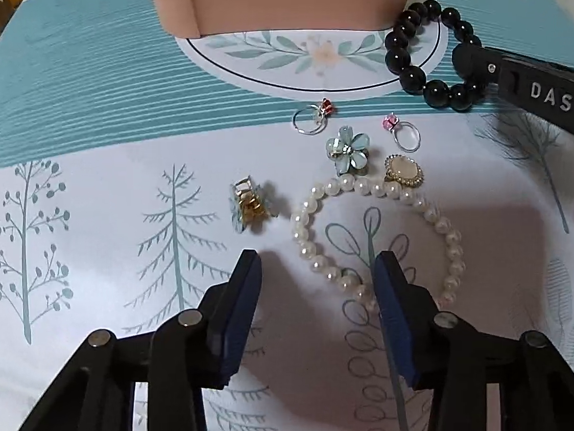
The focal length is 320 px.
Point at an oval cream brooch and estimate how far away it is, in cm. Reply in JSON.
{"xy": [403, 171], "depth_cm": 14.7}
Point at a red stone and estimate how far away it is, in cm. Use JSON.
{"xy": [312, 118], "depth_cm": 15.7}
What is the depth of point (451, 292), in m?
0.13
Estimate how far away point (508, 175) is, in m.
0.15
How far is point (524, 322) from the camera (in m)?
0.12
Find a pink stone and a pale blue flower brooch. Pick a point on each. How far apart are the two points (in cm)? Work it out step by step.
Pink stone: at (402, 133), depth: about 15.8 cm
Pale blue flower brooch: at (347, 151), depth: about 14.8 cm
Gap in the image plane: about 3.2 cm
Depth gap = 15.8 - 14.8 = 1.0 cm
Distance = sqrt(gap in the image plane^2 + depth gap^2) = sqrt(3.2^2 + 1.0^2) = 3.4 cm
